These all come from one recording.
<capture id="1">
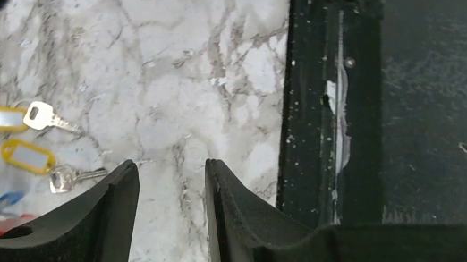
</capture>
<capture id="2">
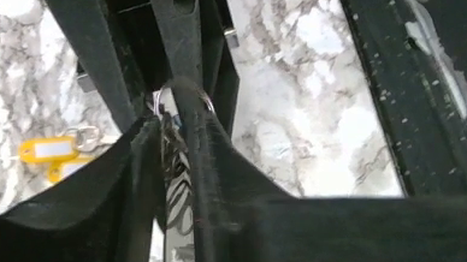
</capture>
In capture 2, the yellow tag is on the left.
